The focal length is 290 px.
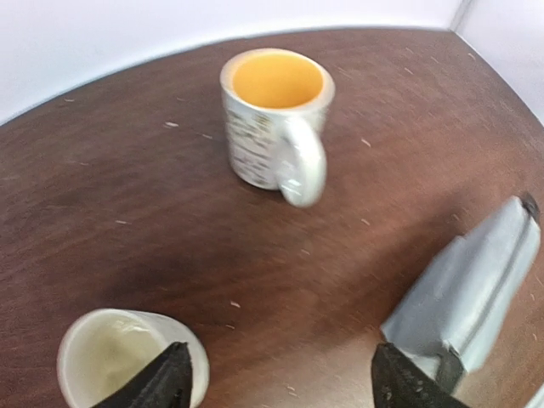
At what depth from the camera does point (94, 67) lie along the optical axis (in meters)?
0.387

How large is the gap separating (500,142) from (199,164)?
491mm

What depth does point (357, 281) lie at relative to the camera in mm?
272

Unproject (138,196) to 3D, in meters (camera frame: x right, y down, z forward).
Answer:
(-0.159, -0.018, 0.294)

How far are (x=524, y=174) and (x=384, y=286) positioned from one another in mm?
358

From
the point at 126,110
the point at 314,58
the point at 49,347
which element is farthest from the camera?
the point at 314,58

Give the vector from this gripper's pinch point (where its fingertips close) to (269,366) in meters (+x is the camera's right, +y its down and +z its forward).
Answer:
(-0.010, 0.085, 0.139)

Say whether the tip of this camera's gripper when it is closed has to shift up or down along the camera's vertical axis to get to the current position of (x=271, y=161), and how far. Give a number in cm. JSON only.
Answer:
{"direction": "up", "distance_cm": 9.9}

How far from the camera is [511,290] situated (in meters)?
0.178

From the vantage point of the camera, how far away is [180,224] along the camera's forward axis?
0.932 feet

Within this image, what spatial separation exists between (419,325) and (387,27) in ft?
1.996

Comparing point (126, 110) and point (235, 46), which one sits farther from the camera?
point (235, 46)

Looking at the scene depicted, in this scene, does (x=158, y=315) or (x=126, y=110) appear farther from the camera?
(x=126, y=110)

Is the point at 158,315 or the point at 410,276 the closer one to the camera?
the point at 158,315

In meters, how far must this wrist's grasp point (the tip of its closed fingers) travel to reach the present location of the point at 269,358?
0.162

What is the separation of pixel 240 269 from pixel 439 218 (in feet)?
0.787

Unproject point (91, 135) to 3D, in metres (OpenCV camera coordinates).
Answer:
(-0.260, -0.106, 0.328)

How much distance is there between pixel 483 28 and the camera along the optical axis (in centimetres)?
53.6

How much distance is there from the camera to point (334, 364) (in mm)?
236

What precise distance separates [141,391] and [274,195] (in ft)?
0.842

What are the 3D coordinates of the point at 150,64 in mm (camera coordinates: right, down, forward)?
(-214, -246, 399)

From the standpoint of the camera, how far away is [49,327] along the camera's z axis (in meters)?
0.219

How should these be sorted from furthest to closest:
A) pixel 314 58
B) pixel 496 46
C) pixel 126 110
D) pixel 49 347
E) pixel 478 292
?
pixel 496 46 → pixel 314 58 → pixel 126 110 → pixel 49 347 → pixel 478 292

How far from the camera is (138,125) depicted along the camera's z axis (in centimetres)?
33.8

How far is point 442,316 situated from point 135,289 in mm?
273

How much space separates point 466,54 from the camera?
52.1cm

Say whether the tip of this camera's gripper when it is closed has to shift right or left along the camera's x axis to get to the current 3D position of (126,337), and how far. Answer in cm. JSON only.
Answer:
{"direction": "left", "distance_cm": 12.4}
